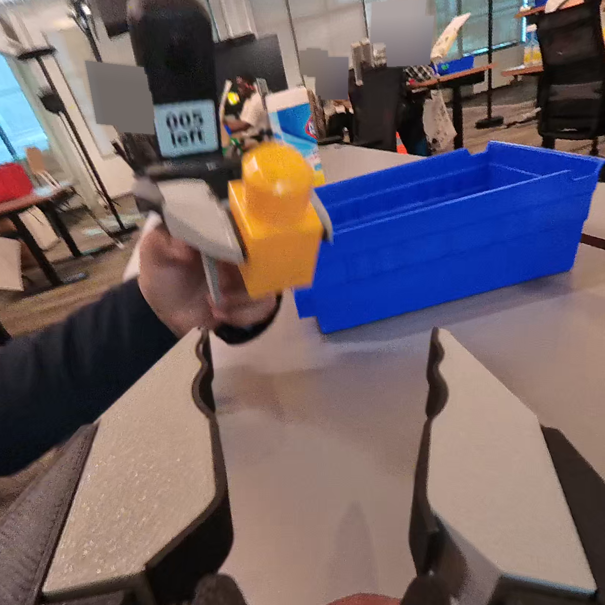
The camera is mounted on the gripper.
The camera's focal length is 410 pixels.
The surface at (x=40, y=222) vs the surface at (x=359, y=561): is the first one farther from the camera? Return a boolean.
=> true
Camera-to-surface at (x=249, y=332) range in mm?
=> 302 mm
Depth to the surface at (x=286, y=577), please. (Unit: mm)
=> 197 mm
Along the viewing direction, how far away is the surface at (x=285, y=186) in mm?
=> 160 mm
